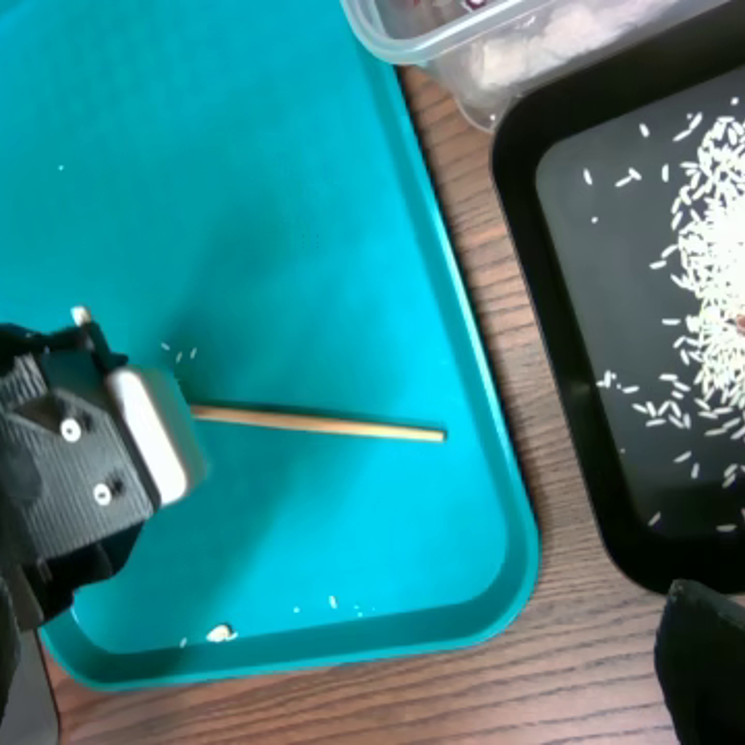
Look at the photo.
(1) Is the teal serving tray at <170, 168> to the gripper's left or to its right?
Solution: left
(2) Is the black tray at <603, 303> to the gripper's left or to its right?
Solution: right
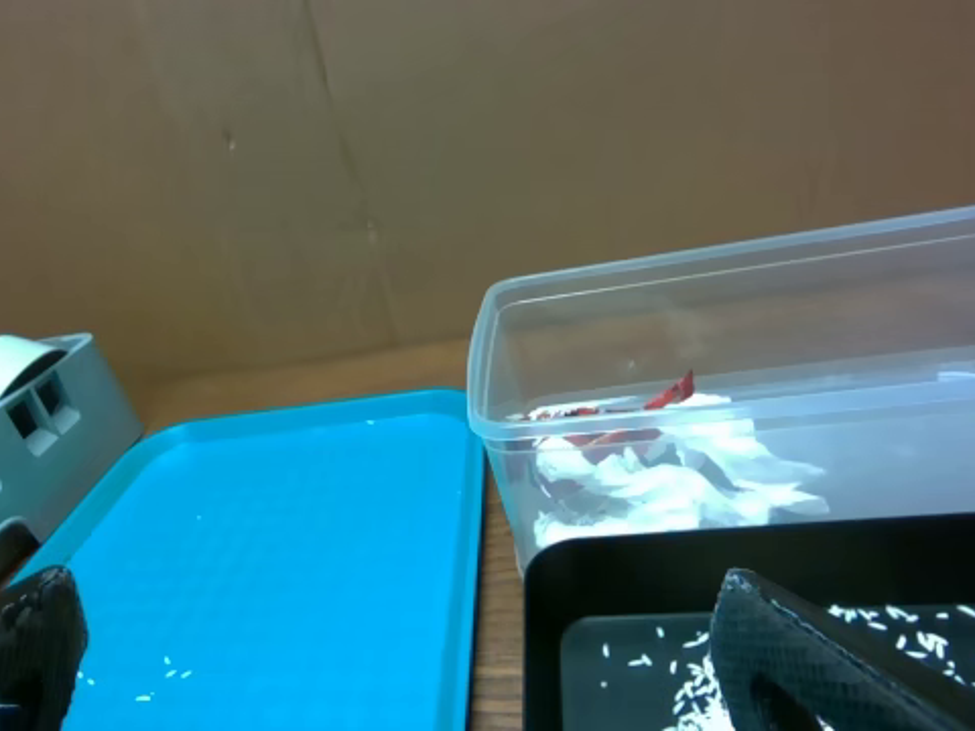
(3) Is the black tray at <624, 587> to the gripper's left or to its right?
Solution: right
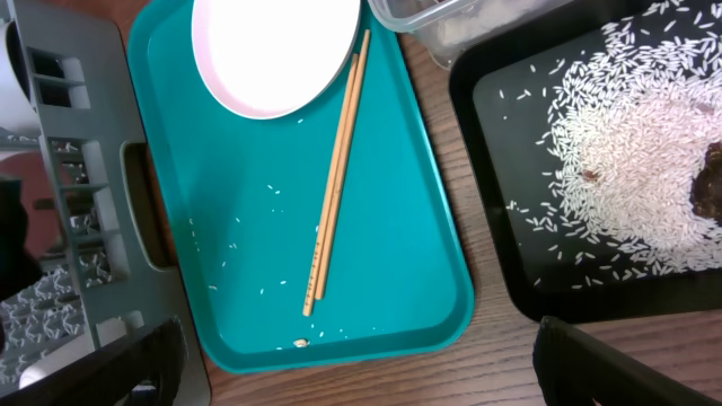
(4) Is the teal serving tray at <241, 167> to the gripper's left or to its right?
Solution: left
